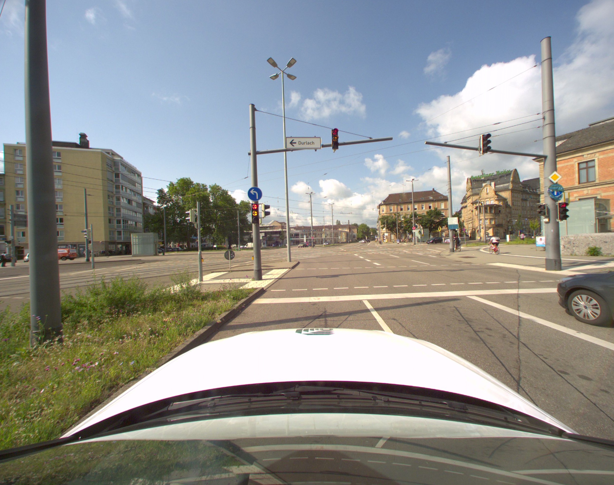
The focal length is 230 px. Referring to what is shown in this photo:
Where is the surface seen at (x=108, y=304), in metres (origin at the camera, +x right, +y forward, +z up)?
(-4.19, 4.73, -1.28)

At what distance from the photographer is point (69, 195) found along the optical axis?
157 feet

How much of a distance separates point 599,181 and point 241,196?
124 feet

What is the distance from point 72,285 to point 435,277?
52.0ft

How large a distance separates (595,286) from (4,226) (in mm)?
77344

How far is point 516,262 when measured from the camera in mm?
14109

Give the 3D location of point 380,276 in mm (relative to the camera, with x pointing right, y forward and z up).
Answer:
(3037, 10075, -1524)

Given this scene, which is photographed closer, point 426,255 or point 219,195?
point 426,255

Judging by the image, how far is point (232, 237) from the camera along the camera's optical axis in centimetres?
7372

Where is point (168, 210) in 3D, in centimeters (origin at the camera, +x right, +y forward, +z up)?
(-3720, 5965, 781)

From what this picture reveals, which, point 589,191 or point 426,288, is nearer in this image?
point 426,288

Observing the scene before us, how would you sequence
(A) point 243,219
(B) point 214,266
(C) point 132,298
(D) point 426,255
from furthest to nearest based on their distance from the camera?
(A) point 243,219 > (D) point 426,255 > (B) point 214,266 > (C) point 132,298

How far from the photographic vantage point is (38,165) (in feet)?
10.7

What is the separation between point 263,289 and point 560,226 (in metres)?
28.7

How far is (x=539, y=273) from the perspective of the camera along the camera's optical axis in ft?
33.4

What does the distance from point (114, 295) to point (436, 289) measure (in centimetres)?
846

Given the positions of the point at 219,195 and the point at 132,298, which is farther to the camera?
the point at 219,195

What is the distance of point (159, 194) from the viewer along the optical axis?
61778 millimetres

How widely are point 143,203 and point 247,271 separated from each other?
7405 centimetres

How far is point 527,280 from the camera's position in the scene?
329 inches

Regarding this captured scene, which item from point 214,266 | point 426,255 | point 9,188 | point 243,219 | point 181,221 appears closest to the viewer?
point 214,266

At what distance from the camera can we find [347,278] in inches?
379

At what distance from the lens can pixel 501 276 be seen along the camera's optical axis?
9500 millimetres
